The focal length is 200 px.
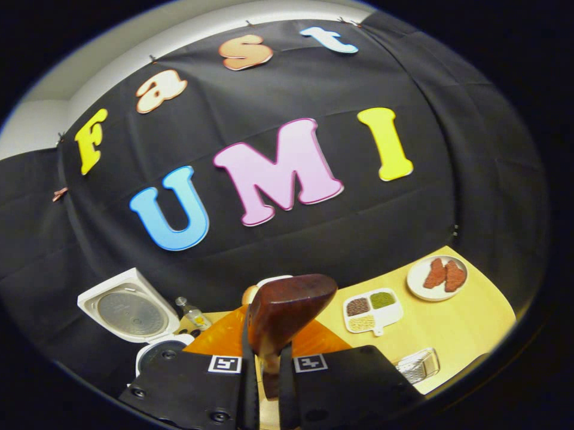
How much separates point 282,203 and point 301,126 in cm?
29.7

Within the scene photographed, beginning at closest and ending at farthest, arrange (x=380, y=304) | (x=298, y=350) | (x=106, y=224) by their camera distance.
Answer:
(x=298, y=350), (x=380, y=304), (x=106, y=224)

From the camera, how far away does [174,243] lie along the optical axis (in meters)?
0.62

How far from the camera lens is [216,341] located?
7.5cm

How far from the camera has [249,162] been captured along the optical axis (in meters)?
0.58

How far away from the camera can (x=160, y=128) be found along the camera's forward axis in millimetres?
512

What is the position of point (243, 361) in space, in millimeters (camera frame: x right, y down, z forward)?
(-17, 76, 61)

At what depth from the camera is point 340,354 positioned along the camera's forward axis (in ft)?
0.21

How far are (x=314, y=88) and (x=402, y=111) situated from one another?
1.178 ft

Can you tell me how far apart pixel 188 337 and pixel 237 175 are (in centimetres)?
57.5

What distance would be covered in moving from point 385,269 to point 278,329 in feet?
2.53

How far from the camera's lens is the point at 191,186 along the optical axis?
58.4 cm

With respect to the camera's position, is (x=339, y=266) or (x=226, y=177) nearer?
(x=226, y=177)

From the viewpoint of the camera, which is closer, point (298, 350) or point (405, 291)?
point (298, 350)

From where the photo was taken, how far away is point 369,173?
0.60 meters

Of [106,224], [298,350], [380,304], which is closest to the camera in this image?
[298,350]

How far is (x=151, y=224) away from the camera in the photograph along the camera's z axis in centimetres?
59.3

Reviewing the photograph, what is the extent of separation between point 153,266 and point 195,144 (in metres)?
0.58

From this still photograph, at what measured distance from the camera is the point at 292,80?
50.8cm

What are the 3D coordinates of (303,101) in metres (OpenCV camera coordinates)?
(0.067, -0.428, 0.532)

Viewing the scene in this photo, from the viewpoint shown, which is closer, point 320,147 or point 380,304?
point 380,304

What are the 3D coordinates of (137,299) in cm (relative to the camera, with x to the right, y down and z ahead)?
(-34.9, 23.1, 30.7)

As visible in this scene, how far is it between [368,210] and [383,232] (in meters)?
0.12
